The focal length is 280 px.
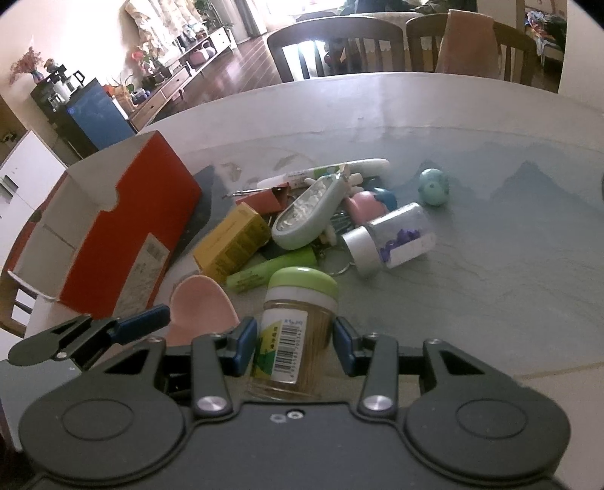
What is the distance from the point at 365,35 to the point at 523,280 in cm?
83.2

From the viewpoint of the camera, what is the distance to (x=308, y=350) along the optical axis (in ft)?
0.410

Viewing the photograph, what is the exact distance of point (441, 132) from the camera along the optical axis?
0.956 ft

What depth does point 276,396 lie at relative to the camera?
11.6 centimetres

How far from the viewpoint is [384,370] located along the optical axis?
7.4cm

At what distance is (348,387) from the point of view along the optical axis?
189mm

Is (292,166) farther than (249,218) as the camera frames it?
Yes

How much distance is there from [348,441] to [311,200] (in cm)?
21.5

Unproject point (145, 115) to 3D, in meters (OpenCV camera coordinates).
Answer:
(-1.446, -1.374, 2.158)

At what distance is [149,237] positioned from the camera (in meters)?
0.269

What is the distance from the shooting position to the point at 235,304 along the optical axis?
25.2 cm

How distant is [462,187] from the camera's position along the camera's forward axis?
0.245m

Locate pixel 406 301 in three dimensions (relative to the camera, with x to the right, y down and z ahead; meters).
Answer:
(0.086, 0.034, 0.209)

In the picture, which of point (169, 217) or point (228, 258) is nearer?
point (228, 258)

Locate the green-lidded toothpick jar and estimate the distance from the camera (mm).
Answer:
[293,332], 127 mm

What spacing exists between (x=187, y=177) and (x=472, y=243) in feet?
1.047

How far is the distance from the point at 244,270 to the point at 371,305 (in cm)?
11.4

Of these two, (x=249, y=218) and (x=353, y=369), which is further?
(x=249, y=218)
